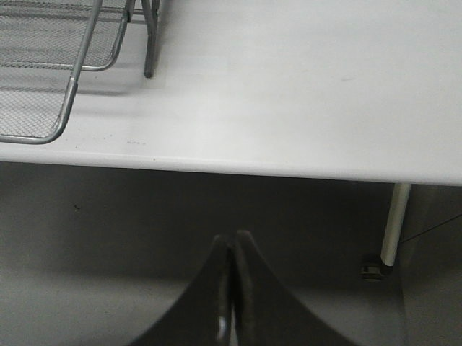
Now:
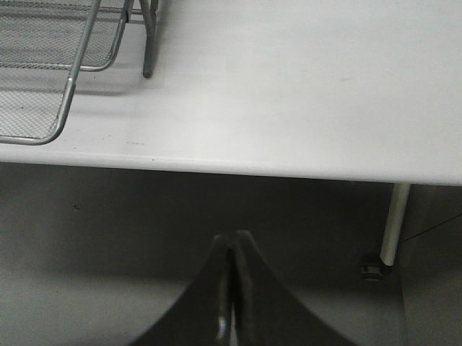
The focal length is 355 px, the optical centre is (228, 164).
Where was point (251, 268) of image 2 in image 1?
on the gripper
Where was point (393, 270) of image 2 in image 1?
[393, 270]
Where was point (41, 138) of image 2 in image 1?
[43, 137]
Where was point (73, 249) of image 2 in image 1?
[74, 249]
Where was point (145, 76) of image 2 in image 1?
[146, 76]
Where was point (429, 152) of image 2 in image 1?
[429, 152]
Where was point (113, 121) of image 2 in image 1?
[115, 121]
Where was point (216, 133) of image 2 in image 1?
[217, 133]
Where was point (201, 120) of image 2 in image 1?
[202, 120]
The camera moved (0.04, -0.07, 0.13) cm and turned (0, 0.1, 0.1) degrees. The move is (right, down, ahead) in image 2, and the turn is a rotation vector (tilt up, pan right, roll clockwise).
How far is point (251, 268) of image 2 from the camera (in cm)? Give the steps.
Same point in image 1: it moves with the camera, so can't triangulate
Depth ~ 8.8 cm
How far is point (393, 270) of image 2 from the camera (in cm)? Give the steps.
Same point in image 1: (393, 270)
Lens distortion: small
Corrected for the turn = (393, 270) rotated by (0, -0.1, -0.1) degrees = (392, 270)
Shift in x = 392 - 393 = -1 px, too small to triangulate
Depth ~ 103.7 cm
